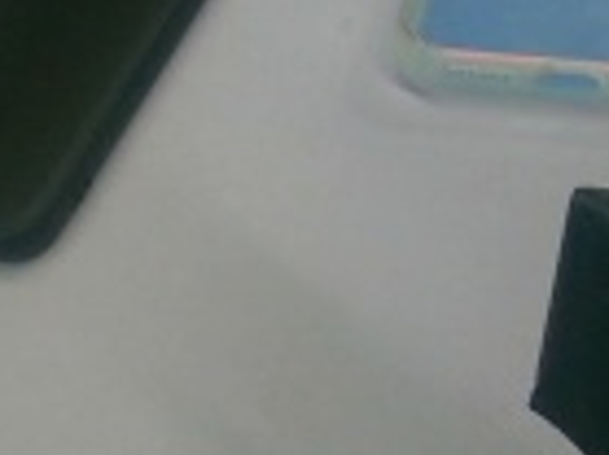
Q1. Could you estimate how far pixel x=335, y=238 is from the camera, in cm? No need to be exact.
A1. 20 cm

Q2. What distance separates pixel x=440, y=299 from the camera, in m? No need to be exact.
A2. 0.19 m

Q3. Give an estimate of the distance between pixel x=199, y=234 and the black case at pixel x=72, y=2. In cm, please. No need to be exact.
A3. 7 cm

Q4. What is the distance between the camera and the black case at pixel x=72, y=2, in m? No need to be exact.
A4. 0.24 m

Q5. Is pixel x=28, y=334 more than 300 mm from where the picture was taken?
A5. no

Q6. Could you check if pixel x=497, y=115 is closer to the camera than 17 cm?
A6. no

